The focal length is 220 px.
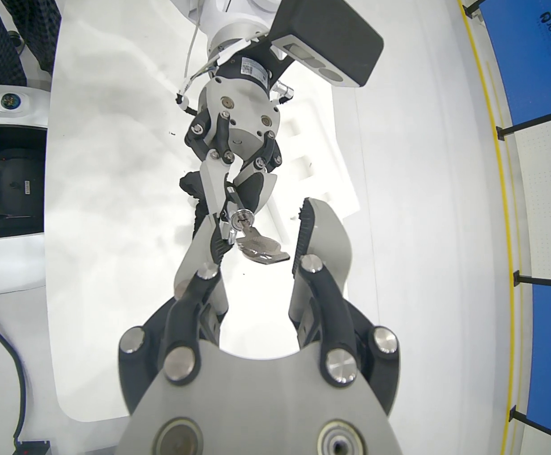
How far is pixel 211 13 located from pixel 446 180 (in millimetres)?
2070

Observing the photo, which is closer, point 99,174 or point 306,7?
point 306,7

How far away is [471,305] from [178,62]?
97.63 inches

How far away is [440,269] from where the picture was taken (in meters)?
1.603

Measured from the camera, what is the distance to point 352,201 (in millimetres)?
518

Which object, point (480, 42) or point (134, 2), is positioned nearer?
point (134, 2)

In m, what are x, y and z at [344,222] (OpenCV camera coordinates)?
(0.408, -0.033, 1.307)

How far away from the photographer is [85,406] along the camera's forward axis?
13.56 inches

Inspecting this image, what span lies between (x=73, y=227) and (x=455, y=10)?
12.154 feet

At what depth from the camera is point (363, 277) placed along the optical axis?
1.340 m

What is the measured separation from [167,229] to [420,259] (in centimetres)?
168.8

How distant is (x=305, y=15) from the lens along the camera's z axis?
103mm

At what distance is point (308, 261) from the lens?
8.5 centimetres

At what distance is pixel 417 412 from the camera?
4.880ft

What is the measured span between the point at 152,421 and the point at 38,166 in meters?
0.825

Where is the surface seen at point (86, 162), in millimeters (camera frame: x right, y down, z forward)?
(-338, -115, 348)

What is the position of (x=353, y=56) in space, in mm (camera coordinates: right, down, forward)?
(49, -106, 123)

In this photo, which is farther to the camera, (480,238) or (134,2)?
(480,238)

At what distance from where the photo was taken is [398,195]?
1472mm

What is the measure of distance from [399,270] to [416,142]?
96.3 centimetres

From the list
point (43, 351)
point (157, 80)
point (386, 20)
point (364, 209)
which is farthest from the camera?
point (386, 20)

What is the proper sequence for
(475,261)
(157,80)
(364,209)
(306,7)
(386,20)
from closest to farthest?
1. (306,7)
2. (157,80)
3. (364,209)
4. (386,20)
5. (475,261)

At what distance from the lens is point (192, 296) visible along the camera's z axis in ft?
0.253
